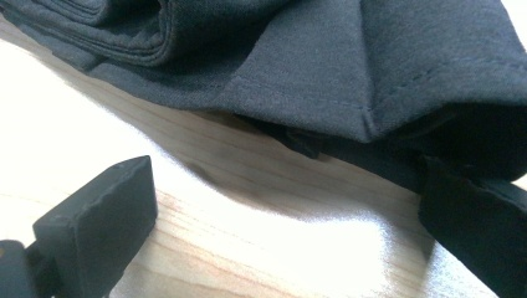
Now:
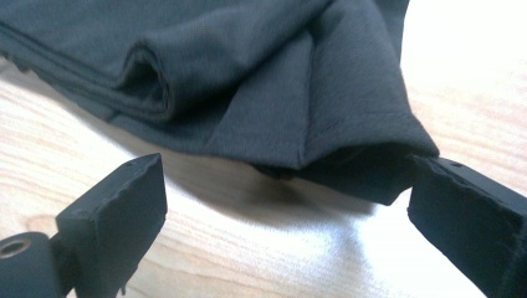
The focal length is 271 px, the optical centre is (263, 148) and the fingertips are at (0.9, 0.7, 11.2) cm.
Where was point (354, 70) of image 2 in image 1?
[454, 0]
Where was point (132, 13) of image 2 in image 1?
out of view
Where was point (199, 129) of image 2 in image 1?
[210, 76]
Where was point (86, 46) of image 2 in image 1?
out of view
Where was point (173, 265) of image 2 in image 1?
[165, 269]
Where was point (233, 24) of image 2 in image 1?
out of view
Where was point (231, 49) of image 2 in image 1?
out of view
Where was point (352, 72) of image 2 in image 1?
[450, 2]
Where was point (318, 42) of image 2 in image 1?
out of view
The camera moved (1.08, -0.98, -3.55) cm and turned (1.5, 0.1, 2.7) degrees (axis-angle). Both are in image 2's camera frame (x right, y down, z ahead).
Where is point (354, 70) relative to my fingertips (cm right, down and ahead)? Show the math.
In image 1: (454, 0)
Lens distortion: small
With the camera's turn undone = (454, 0) rotated by (-1.5, -0.1, -2.7) degrees = (444, 1)
Disparity in x = 444 - 354 = 90 px
Pixels from centre = 444 - 263 = 181 px
Depth = (focal length * move right - pixels from centre * move ahead) / disparity = (271 * 1.08 - 181 * (-3.55)) / 90 = (292.68 - (-642.55)) / 90 = 935.23 / 90 = 10.4 cm
Right of the camera = (x - centre x) * depth / focal length = (354 - 263) * 10.4 / 271 = 3.5 cm
Down from the camera = (y - centre y) * depth / focal length = (70 - 148) * 10.4 / 271 = -3.0 cm
From the fingertips = (right, down, depth) - fingertips = (3.5, -3.0, 10.4) - (0.9, 0.7, 11.2) = (2.6, -3.7, -0.8) cm
Between the fingers? no
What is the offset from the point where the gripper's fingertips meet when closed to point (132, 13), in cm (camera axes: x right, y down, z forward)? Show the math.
In image 1: out of view, so can't triangulate
Estimated depth: about 16.8 cm
Right of the camera: about -8.2 cm
Down from the camera: about -8.5 cm
From the fingertips = (right, down, depth) - fingertips = (-8.2, -8.5, 16.8) - (0.9, 0.7, 11.2) = (-9.1, -9.2, 5.6) cm
Between the fingers? no
